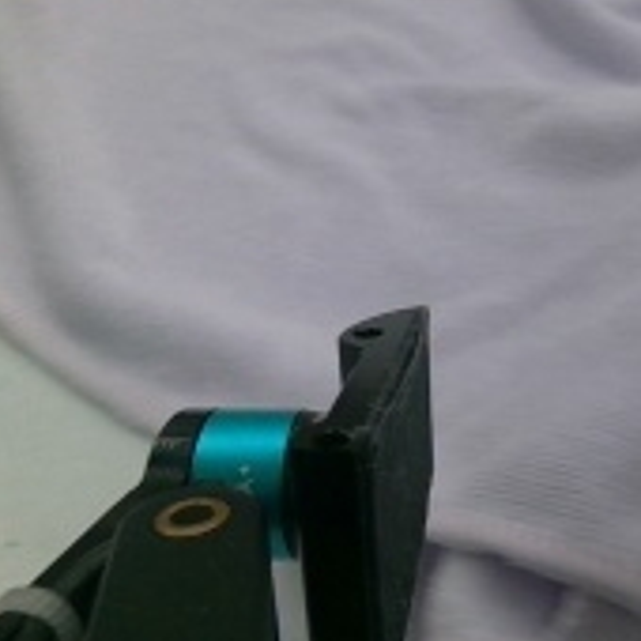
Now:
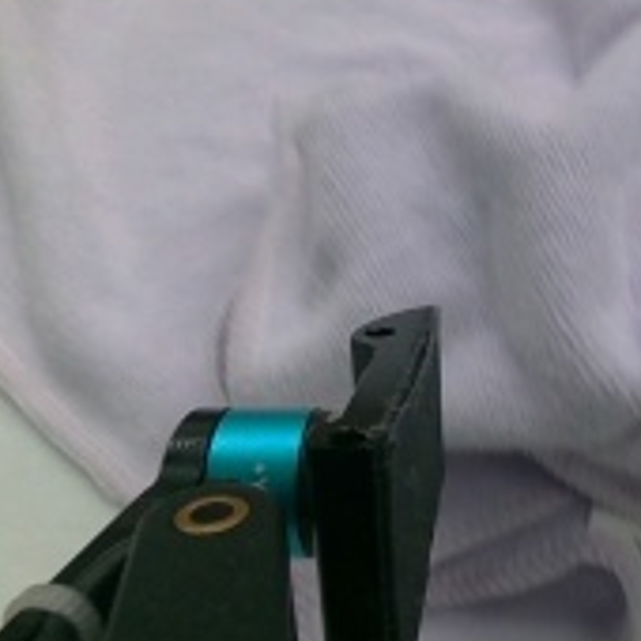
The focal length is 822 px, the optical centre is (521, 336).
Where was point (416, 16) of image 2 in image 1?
[380, 9]
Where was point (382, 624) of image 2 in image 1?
on the gripper
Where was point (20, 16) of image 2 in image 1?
[7, 22]
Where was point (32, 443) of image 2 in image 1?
[49, 387]
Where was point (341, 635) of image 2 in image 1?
on the gripper
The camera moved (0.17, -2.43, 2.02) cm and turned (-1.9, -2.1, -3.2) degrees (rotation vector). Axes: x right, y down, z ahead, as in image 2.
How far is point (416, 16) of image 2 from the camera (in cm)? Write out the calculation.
In image 1: (380, 9)
Lens distortion: small
Corrected for the turn = (380, 9) rotated by (1.9, 2.1, 3.2) degrees = (428, -28)
Disparity in y = -28 − 16 = -44 px
Pixels from centre = -28 − 336 = -364 px
Depth = (focal length × move down − pixels from centre × move ahead) / disparity = (822 × (-2.43) − (-364) × 2.02) / (-44) = (-1997.46 − (-735.28)) / (-44) = -1262.18 / (-44) = 28.7 cm
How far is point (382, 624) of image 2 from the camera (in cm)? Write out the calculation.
In image 1: it moves with the camera, so can't triangulate
Estimated depth ≈ 7.4 cm
